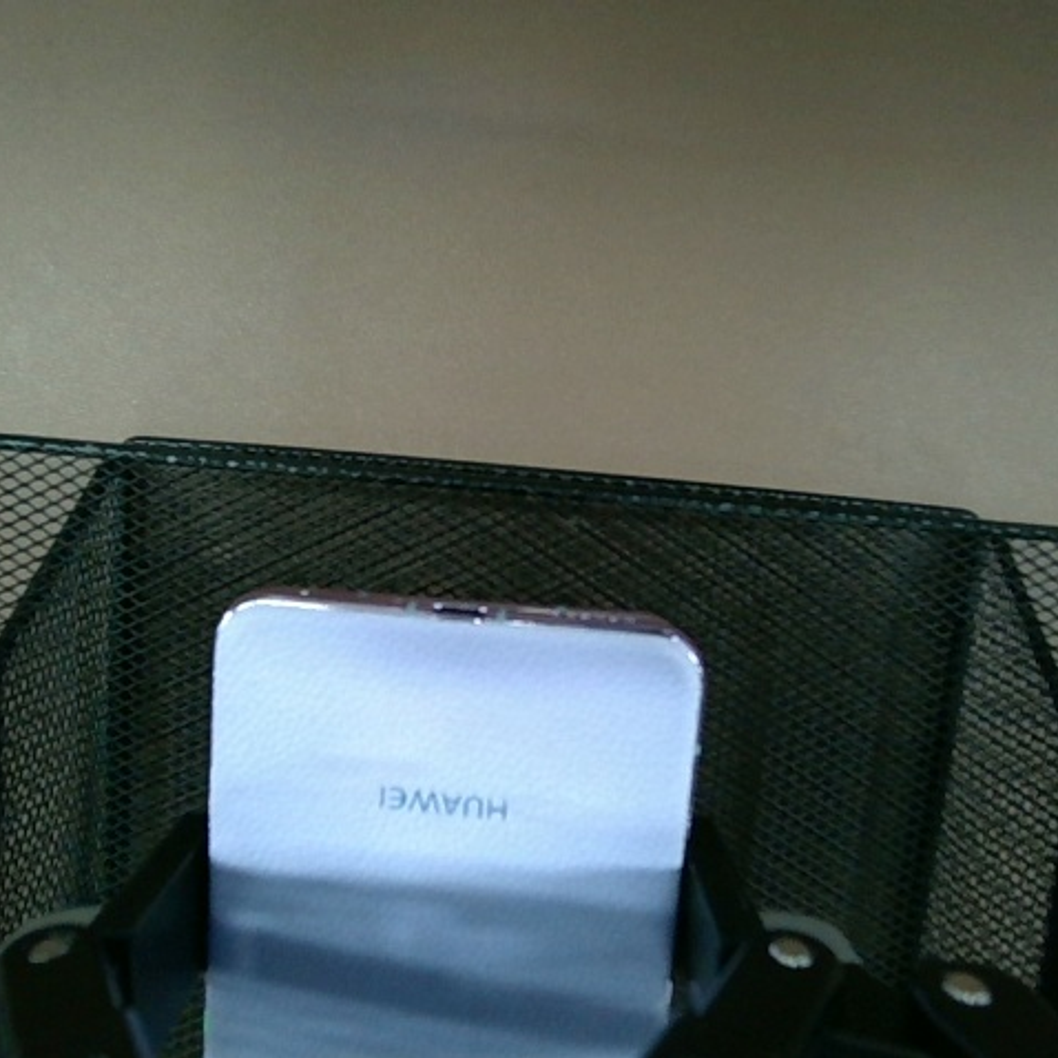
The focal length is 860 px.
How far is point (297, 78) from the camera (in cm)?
22.9
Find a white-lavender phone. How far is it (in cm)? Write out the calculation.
Pixel: (457, 751)
Edge pixels: (208, 826), (686, 835)
Apparent span = sqrt((686 - 208)**2 + (835 - 826)**2) = 478 px
Actual span ~ 7.3 cm
Depth = focal length * actual span / apparent span = 860 * 7.3 / 478 = 13.1 cm
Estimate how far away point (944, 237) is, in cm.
23.4
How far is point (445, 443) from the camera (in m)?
0.239
